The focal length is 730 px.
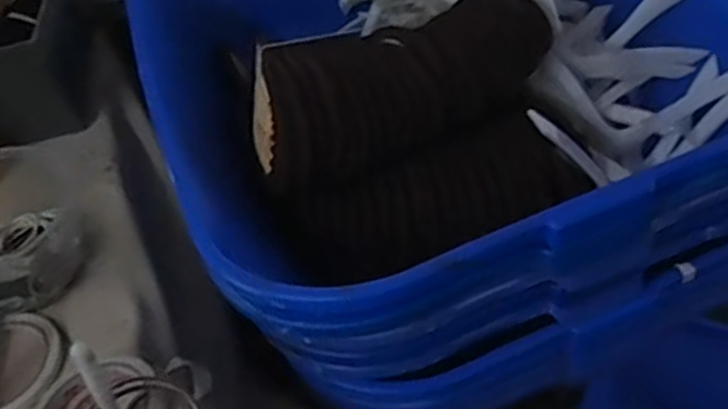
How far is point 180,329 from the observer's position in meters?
0.62

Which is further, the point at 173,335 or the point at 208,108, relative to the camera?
the point at 208,108

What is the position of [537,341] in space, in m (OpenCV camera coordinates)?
(0.140, 0.109, 0.575)

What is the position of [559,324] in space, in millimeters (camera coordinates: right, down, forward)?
(156, 95, 569)

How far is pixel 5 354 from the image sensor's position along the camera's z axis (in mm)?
596

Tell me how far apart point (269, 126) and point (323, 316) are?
0.20m

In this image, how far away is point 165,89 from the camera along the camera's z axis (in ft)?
2.21

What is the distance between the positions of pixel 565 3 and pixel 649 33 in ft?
0.34

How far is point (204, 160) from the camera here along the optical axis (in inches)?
24.83

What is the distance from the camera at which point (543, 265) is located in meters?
0.50

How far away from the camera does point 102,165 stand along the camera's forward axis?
731 millimetres

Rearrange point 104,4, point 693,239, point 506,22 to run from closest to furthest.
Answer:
point 693,239
point 506,22
point 104,4

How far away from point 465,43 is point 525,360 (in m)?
0.27

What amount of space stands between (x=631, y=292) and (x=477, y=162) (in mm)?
167

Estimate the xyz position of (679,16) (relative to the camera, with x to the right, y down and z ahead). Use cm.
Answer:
(30.6, -18.2, 67.7)

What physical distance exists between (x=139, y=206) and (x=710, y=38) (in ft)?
1.84

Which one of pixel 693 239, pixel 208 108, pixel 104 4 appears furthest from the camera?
pixel 104 4

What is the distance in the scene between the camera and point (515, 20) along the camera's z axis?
63.1 centimetres

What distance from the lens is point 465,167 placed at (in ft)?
2.04

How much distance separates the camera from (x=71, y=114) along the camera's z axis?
0.77 meters

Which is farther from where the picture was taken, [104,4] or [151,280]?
[104,4]

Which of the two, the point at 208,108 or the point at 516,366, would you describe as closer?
the point at 516,366

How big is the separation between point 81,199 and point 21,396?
0.650 feet
